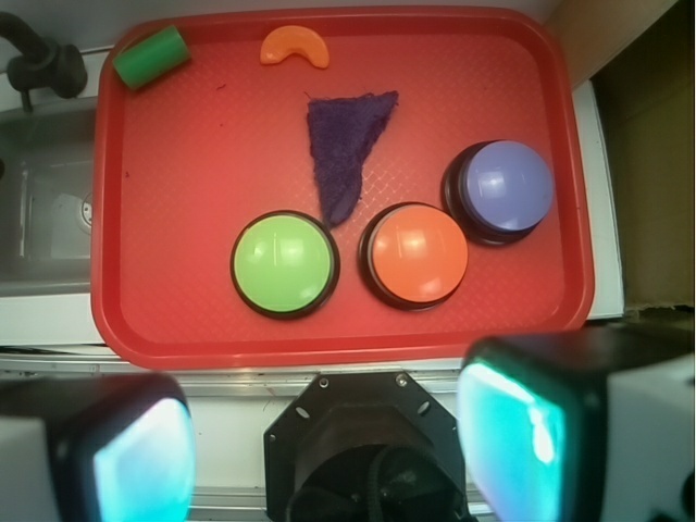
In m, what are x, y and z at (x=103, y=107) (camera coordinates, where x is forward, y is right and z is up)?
(0.295, -0.196, 0.138)

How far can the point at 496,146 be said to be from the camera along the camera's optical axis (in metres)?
0.284

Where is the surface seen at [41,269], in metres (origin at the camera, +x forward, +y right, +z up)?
(0.297, -0.253, -0.003)

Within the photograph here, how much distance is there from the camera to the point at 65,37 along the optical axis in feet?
1.002

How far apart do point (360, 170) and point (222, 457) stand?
0.260m

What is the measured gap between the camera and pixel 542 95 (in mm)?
315

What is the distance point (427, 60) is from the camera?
31.6cm

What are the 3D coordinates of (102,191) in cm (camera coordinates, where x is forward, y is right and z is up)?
(28.8, -18.9, 6.2)

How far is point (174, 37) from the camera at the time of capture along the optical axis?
0.954ft

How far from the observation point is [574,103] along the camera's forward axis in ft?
1.033

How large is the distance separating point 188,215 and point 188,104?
100 millimetres

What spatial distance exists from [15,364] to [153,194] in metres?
0.195

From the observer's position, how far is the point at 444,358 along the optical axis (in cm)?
29.0

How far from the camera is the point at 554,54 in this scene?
1.003ft

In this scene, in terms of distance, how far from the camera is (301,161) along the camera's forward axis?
30.6 cm

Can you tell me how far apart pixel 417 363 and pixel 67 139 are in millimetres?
365

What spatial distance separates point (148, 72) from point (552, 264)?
38.6 cm

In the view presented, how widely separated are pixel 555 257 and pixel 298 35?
11.59 inches
